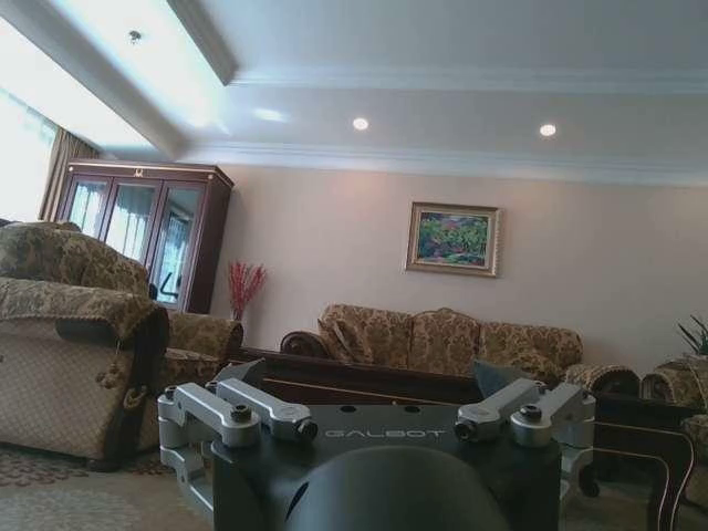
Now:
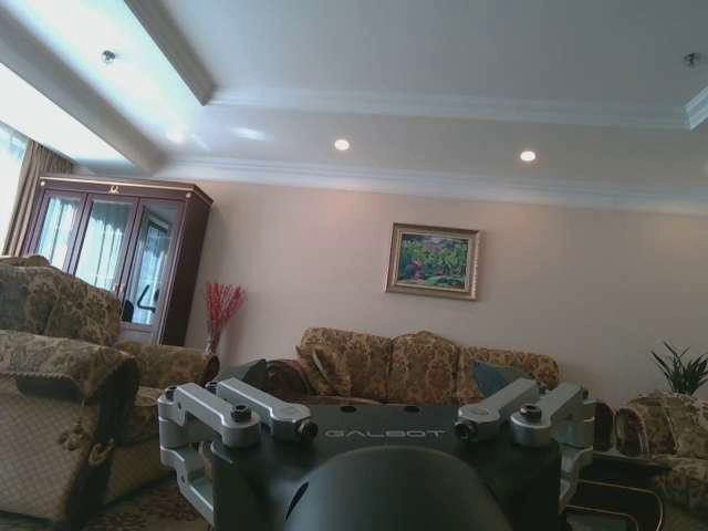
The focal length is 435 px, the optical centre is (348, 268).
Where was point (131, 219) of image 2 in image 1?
[155, 201]
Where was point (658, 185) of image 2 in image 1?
[683, 158]
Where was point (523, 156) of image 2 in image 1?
[543, 130]
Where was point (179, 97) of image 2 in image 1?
[202, 78]
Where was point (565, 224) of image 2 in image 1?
[587, 199]
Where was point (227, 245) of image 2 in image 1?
[248, 226]
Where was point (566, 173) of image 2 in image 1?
[587, 147]
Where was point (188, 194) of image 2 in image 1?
[210, 175]
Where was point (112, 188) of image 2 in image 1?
[137, 172]
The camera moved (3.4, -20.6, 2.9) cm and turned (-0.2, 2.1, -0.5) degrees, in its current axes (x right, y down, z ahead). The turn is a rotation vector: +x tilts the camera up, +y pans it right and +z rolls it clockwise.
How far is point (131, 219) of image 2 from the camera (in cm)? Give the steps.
Match in image 1: (155, 201)
Lens distortion: small
Without the rotation = (155, 201) rotated by (0.2, -2.1, 0.5) degrees = (136, 196)
Disparity in y = 196 - 219 = -23 px
Pixels from centre = 196 - 268 = -72 px
Depth = (focal length * move down - pixels from centre * move ahead) / disparity = (435 * (-20.6) - (-72) * 2.9) / (-23) = (-8961 - (-208.8)) / (-23) = -8752.2 / (-23) = 380.5 cm
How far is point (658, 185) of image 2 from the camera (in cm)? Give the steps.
Match in image 1: (683, 158)
Lens distortion: small
Without the rotation = (683, 158) rotated by (0.2, -2.1, 0.5) degrees = (659, 162)
Disparity in y = 162 - 185 = -23 px
Pixels from centre = 162 - 268 = -106 px
Depth = (focal length * move down - pixels from centre * move ahead) / disparity = (435 * (-20.6) - (-106) * 2.9) / (-23) = (-8961 - (-307.4)) / (-23) = -8653.6 / (-23) = 376.2 cm
